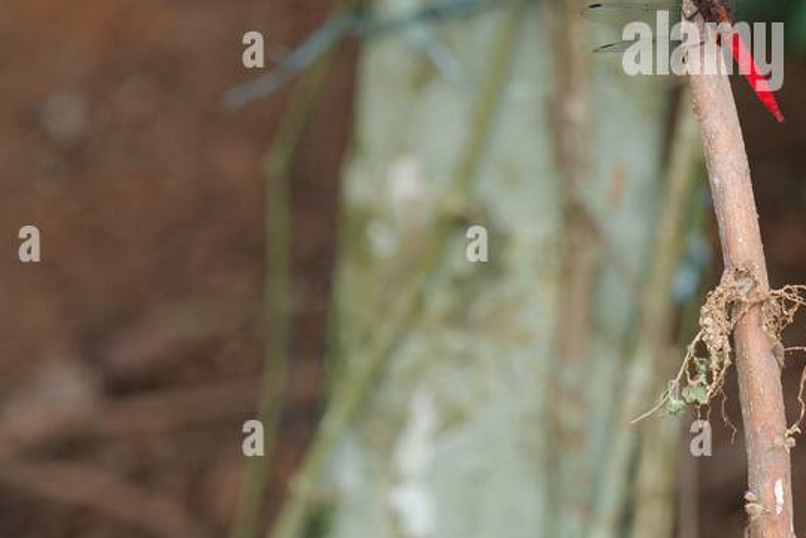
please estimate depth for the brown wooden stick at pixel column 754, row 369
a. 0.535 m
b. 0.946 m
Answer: a
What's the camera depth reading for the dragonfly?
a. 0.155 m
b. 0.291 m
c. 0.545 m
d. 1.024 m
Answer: c
